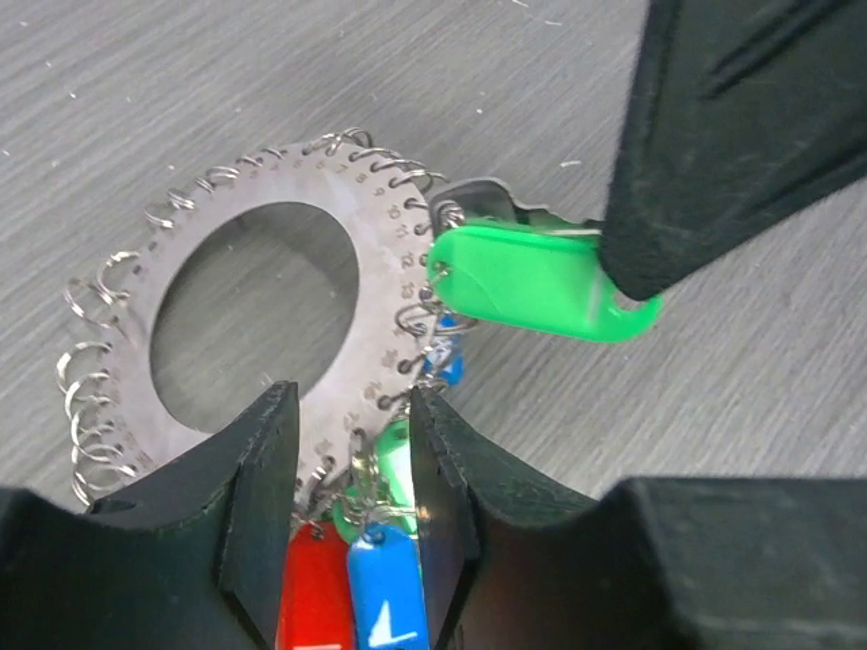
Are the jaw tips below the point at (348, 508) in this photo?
No.
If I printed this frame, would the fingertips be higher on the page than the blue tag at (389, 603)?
Yes.
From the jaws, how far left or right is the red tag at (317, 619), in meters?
Left 0.011 m.
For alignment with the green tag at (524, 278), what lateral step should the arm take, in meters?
Right 0.036 m.
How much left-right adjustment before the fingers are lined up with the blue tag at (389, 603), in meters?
Right 0.010 m.
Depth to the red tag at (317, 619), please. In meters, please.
About 0.172 m.
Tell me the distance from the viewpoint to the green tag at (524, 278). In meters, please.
About 0.120 m.
